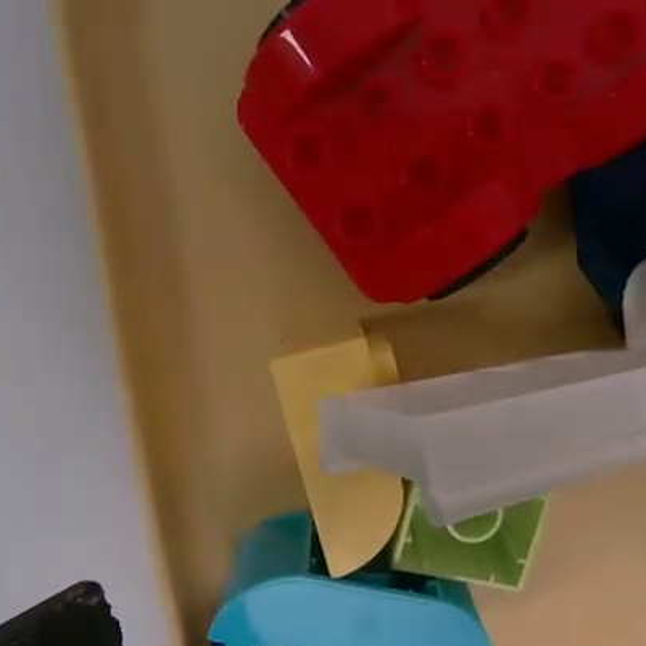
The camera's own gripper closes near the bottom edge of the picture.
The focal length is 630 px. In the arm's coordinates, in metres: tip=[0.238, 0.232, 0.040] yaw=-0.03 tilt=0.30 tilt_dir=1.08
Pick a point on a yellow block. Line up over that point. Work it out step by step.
Yellow block: pixel (355, 506)
Spot straight below the gripper: (387, 524)
Gap right in the picture ≈ -0.006 m
Gap up in the picture ≈ 0.005 m
Picture right, in the arm's axes = (cos(yaw), sin(yaw)) = (cos(-0.03), sin(-0.03)) = (1.000, -0.030)
Picture up, in the arm's axes = (-sin(yaw), cos(yaw)) = (0.030, 1.000)
Move = gap right × picture right + gap up × picture up = -0.006 × (1.000, -0.030) + 0.005 × (0.030, 1.000) = (-0.006, 0.005) m
Goal = tip + move = (0.238, 0.232) + (-0.006, 0.005) = (0.232, 0.237) m
Distance to move = √((-0.006)² + 0.005²) = 0.008 m
Lined up before moving (within 0.02 m)? 0.008 < 0.02, so yes
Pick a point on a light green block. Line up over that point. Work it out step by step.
Light green block: pixel (487, 551)
Spot straight below the gripper: (387, 524)
Gap right in the picture ≈ 0.024 m
Gap up in the picture ≈ -0.012 m
Picture right, in the arm's axes = (cos(yaw), sin(yaw)) = (cos(-0.03), sin(-0.03)) = (1.000, -0.030)
Picture up, in the arm's axes = (-sin(yaw), cos(yaw)) = (0.030, 1.000)
Move = gap right × picture right + gap up × picture up = 0.024 × (1.000, -0.030) + (-0.012) × (0.030, 1.000) = (0.024, -0.013) m
Goal = tip + move = (0.238, 0.232) + (0.024, -0.013) = (0.262, 0.219) m
Distance to move = √(0.024² + (-0.013)²) = 0.027 m
Lined up before moving (within 0.02 m)? 0.027 ≥ 0.02, so no
